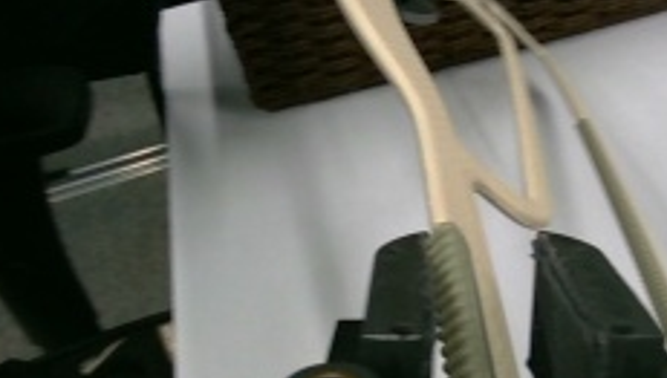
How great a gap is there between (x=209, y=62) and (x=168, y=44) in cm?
5.2

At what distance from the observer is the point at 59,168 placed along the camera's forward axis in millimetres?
1770

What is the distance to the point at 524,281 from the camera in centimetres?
29.4

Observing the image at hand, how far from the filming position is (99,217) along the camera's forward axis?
1591 mm

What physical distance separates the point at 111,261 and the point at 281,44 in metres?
1.191

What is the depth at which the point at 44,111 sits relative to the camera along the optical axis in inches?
18.69

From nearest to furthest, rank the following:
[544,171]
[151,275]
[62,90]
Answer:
1. [544,171]
2. [62,90]
3. [151,275]

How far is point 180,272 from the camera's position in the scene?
35.4 cm

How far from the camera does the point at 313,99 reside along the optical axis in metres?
0.431

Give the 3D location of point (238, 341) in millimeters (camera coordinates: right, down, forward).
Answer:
(-46, 76, 312)

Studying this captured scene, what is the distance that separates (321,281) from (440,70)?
0.182m

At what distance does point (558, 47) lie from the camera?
418mm

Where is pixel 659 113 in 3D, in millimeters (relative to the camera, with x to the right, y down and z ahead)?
(192, -45, 351)

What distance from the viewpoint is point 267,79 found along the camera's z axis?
1.376ft

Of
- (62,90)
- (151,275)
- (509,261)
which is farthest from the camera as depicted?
(151,275)

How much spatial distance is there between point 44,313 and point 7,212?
4.52 inches

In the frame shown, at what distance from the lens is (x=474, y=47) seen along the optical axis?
1.368 ft

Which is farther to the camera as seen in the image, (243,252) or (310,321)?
(243,252)

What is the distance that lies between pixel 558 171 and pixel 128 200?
1.415m

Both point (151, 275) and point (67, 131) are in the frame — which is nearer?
point (67, 131)

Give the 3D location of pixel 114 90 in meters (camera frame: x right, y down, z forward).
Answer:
(-0.628, -0.279, 1.981)

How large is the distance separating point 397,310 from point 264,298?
25.1cm

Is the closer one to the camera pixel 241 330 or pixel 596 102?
pixel 241 330
